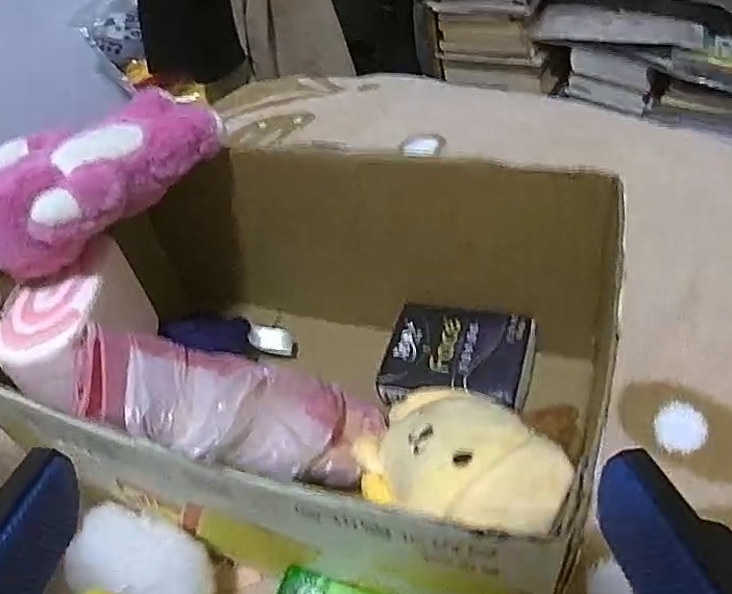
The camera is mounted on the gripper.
Identify the one closer to the camera: the surface at (356, 304) or the yellow dog plush. Use a full sentence.
Of the surface at (356, 304) and the yellow dog plush, the one in front from the camera's view is the yellow dog plush.
For this image, determine the depth of the white fluffy toy. Use a full sentence.
The z-distance from the camera to the white fluffy toy is 21.2 cm.
depth from camera for the surface at (621, 353)
Use a full sentence.
In camera coordinates, the surface at (621, 353) has a depth of 30.5 cm.
